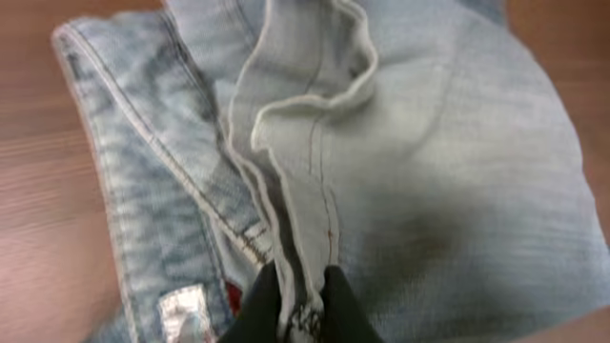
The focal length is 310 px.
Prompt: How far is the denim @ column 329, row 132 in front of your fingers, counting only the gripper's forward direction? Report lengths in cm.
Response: Approx. 11.1 cm.

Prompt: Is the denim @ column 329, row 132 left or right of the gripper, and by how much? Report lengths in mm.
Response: Right: 15 mm.

